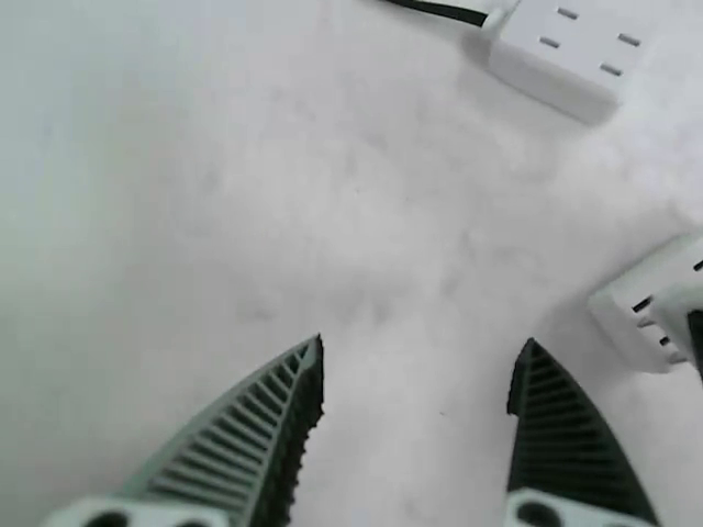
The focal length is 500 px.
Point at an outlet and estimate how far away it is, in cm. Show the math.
Location: (572, 54)
Edges: (504, 22), (629, 78)
Size in pixels = sqrt((629 - 504)^2 + (78 - 22)^2) = 137 px
Real size: about 4.1 cm
Depth = focal length * real size / size in pixels = 500 * 4.1 / 137 = 15.0 cm
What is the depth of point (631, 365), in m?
0.15
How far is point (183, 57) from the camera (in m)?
0.18
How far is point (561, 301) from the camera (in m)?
0.16
